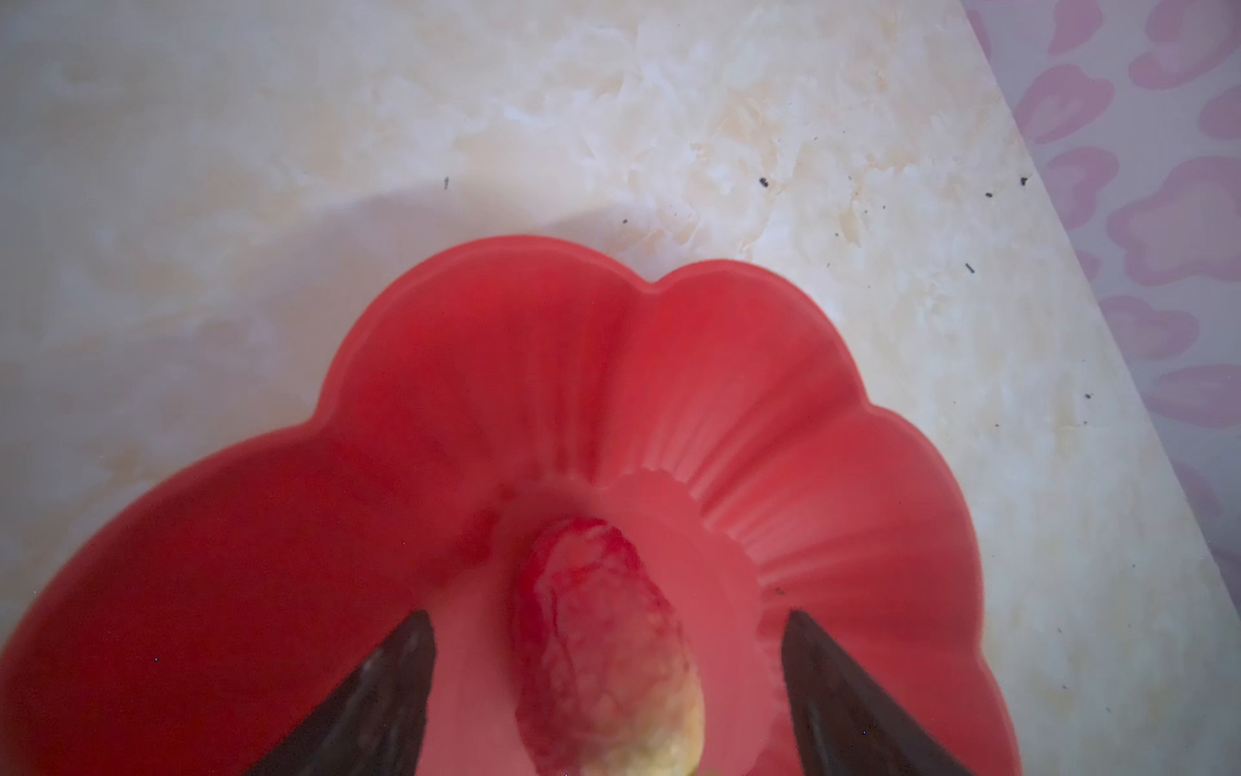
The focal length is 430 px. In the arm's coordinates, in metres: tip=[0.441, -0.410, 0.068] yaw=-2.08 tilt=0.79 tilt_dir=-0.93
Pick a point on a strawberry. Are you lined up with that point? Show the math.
Strawberry: pixel (609, 690)
Spot straight below the gripper: (578, 619)
Error right in the picture ≈ 0.006 m
Error up in the picture ≈ -0.013 m
Picture right, in the arm's axes = (cos(yaw), sin(yaw)) = (cos(-2.08), sin(-2.08)) = (-0.487, -0.873)
Picture up, in the arm's axes = (-sin(yaw), cos(yaw)) = (0.873, -0.487)
Move = error right · picture right + error up · picture up = 0.006 · (-0.487, -0.873) + (-0.013) · (0.873, -0.487) = (-0.014, 0.001) m
New position = tip + move = (0.441, -0.410) + (-0.014, 0.001) = (0.427, -0.409) m
Distance to move = √((-0.014)² + 0.001²) = 0.014 m
Lined up (within 0.02 m)? 0.014 < 0.02, so yes
